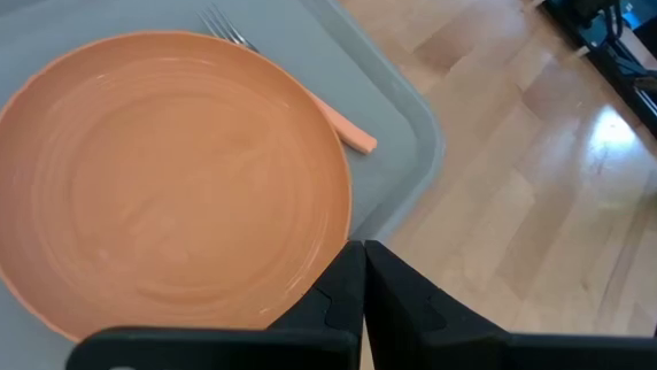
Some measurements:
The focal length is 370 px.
| distance from camera to the spot at x=611, y=243 (cm) | 49.9 |
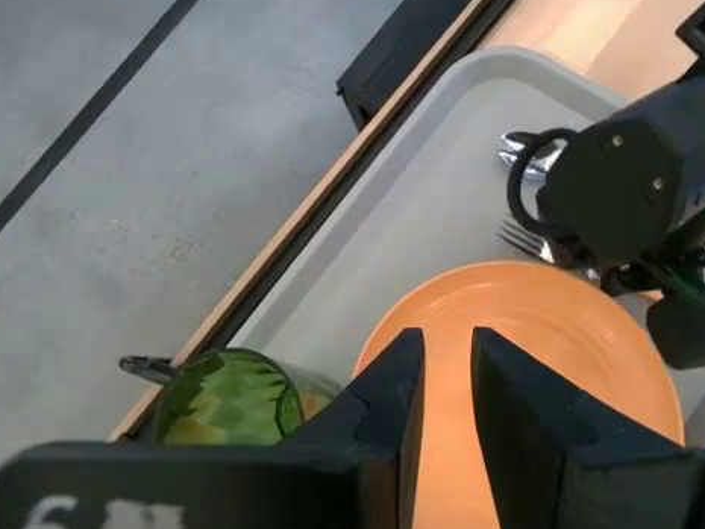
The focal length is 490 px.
| distance from camera to the spot at x=378, y=423 (cm) | 6.4 |
